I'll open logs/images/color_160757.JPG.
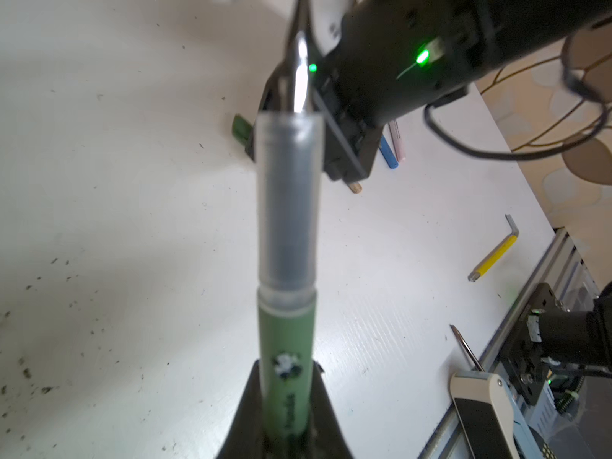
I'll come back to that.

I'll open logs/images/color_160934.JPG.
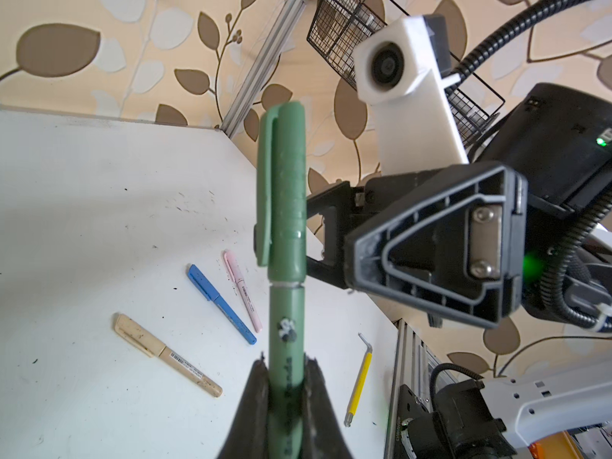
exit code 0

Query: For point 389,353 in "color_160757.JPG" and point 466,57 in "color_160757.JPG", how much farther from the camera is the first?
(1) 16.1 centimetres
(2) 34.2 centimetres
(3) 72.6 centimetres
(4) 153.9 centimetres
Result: 1
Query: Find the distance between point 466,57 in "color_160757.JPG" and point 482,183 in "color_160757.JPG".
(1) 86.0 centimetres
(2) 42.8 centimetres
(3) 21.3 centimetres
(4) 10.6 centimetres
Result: 2
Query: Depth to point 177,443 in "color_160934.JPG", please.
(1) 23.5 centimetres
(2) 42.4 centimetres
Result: 1
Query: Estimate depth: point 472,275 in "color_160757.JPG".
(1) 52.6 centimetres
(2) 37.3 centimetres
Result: 2
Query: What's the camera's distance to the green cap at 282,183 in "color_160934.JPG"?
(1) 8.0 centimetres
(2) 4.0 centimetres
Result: 1
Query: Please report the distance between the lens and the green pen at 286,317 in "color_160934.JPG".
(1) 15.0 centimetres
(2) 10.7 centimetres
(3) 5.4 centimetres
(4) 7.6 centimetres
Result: 4
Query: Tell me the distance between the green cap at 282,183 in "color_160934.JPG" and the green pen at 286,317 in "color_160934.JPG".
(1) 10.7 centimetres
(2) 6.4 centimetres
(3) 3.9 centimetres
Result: 3
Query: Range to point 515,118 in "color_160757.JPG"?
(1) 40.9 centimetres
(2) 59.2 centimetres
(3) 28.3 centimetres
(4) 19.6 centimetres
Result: 2
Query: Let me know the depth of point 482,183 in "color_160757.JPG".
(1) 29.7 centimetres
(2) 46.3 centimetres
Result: 2
